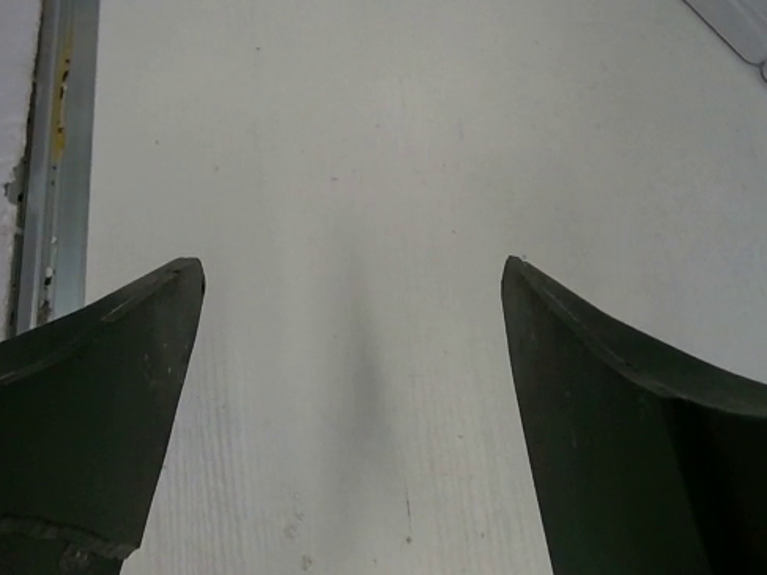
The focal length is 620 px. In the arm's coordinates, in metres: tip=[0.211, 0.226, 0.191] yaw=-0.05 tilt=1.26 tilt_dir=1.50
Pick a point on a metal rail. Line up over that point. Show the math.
Metal rail: pixel (62, 57)
Where the gripper would land: (340, 365)
Error right in the picture: about -0.172 m
Error up in the picture: about 0.177 m
Picture right, in the arm's axes = (cos(yaw), sin(yaw)) = (cos(-0.05), sin(-0.05)) = (0.999, -0.050)
Picture up, in the arm's axes = (-sin(yaw), cos(yaw)) = (0.050, 0.999)
Move = error right * picture right + error up * picture up = -0.172 * (0.999, -0.050) + 0.177 * (0.050, 0.999) = (-0.163, 0.185) m
Goal = tip + move = (0.211, 0.226) + (-0.163, 0.185) = (0.048, 0.411) m
Length of the move = sqrt((-0.163)^2 + 0.185^2) = 0.247 m
Lined up before moving (within 0.02 m)? 0.247 >= 0.02, so no
